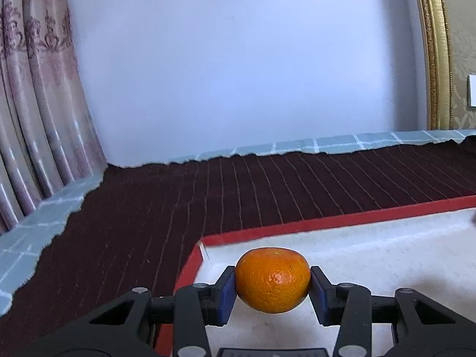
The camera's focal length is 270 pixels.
the orange mandarin camera depth (inches) = 5
